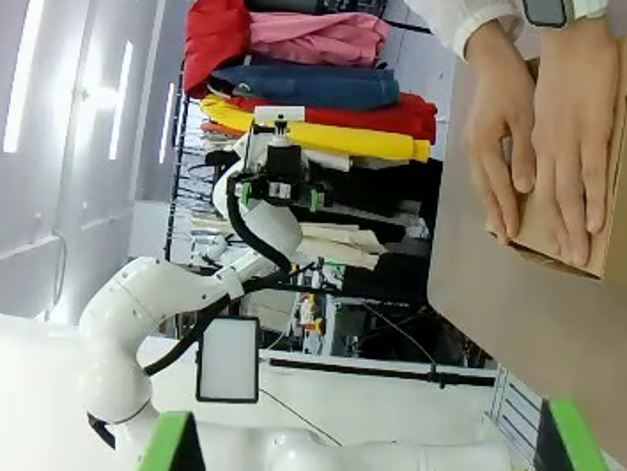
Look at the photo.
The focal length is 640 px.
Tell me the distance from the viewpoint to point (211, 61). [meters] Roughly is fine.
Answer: 2.1 meters.
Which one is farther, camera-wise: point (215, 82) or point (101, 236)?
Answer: Point (101, 236) is more distant.
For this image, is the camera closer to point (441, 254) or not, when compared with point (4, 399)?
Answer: yes
